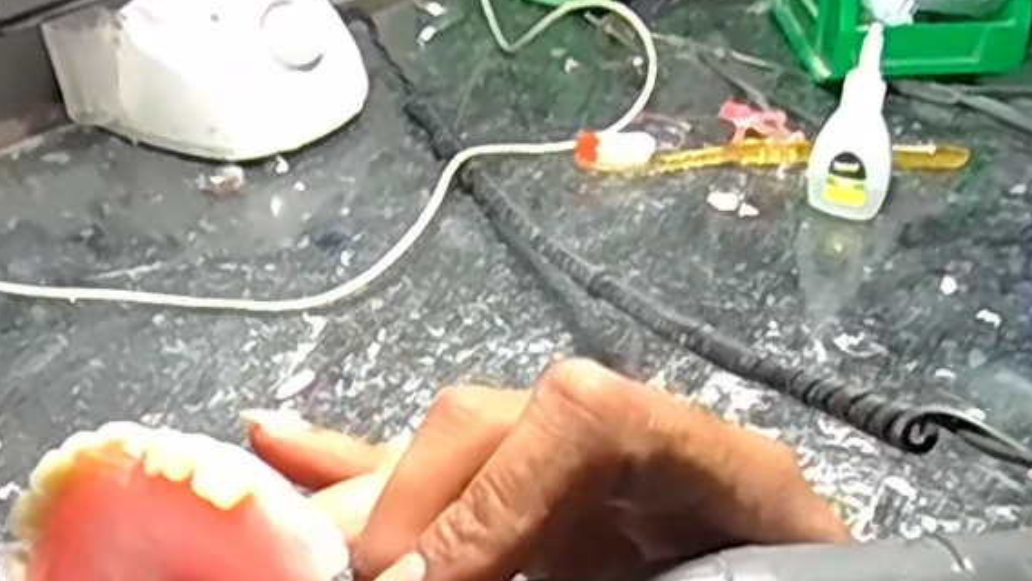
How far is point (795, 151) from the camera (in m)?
0.52
